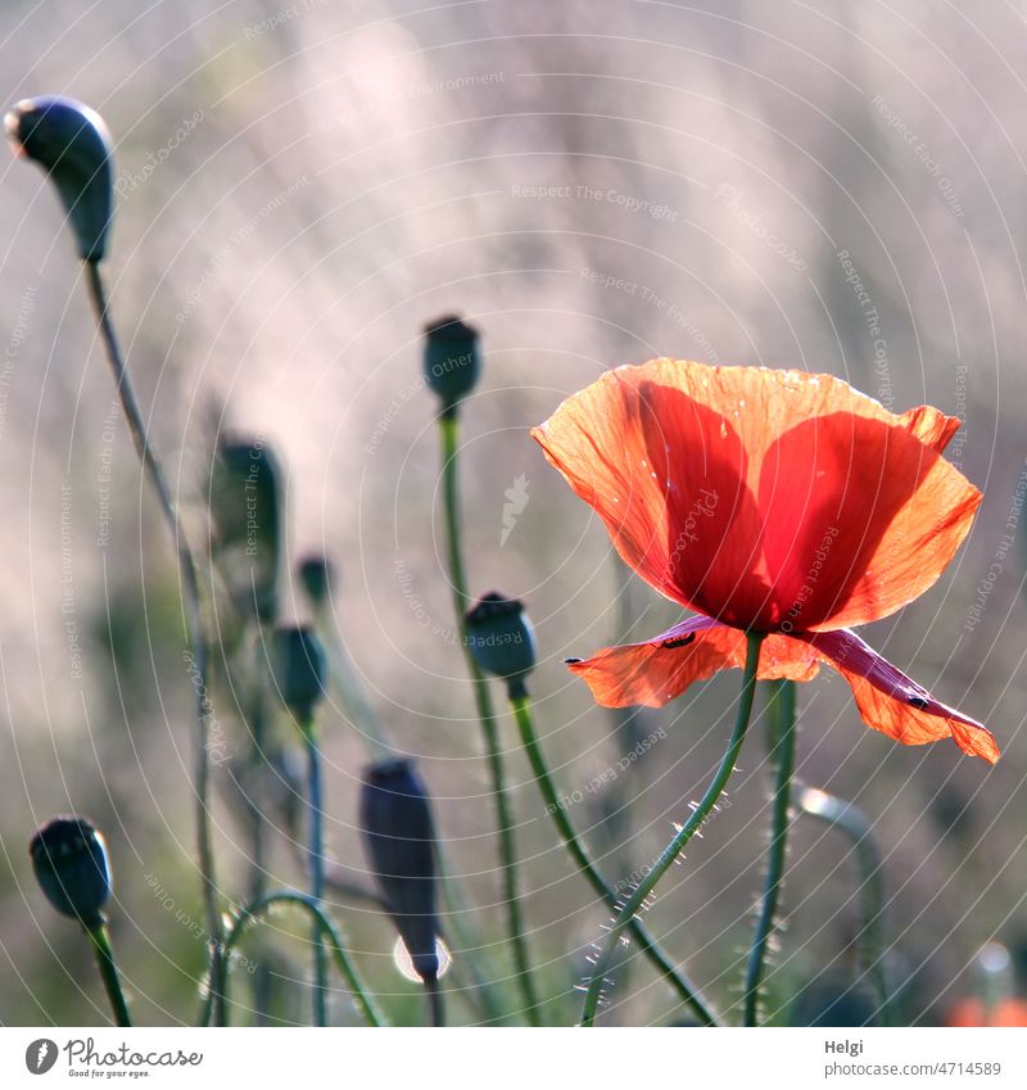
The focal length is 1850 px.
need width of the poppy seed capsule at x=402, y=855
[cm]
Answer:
0.7 cm
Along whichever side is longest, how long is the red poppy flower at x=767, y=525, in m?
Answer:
0.058 m
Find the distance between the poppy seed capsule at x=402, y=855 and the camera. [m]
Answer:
0.207 m
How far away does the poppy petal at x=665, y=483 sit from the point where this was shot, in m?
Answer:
0.191 m
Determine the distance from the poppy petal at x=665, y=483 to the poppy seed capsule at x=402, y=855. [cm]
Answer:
5.2 cm
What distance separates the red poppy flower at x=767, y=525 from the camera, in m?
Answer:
0.191 m
